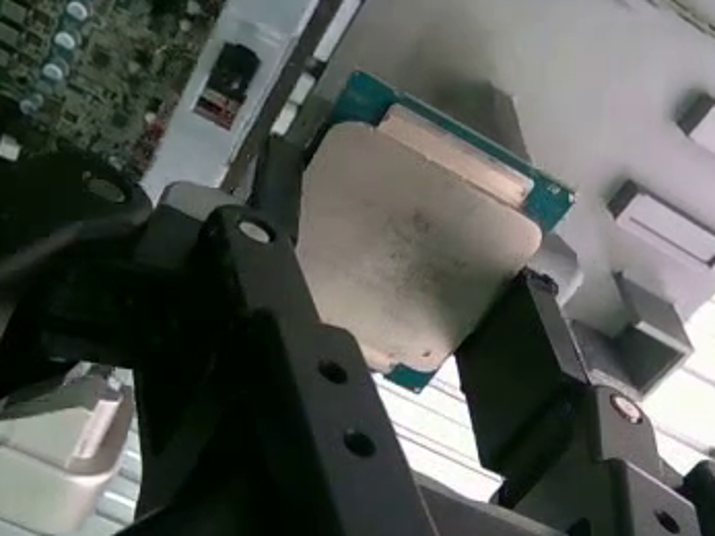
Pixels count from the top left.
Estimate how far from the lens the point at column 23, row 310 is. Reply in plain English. The range from the camera to the point at column 23, row 310 is 97 mm.
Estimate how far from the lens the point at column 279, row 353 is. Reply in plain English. The range from the camera to the point at column 279, row 353 is 84 mm.
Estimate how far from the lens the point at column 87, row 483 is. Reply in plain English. The range from the camera to the point at column 87, row 483 is 257 mm.
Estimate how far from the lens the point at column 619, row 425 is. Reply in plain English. The range from the camera to the point at column 619, row 425 is 113 mm.
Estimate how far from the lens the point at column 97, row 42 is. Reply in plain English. The range from the camera to the point at column 97, row 42 is 333 mm.
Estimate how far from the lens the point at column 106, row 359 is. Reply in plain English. The range from the camera to the point at column 106, row 359 is 104 mm.
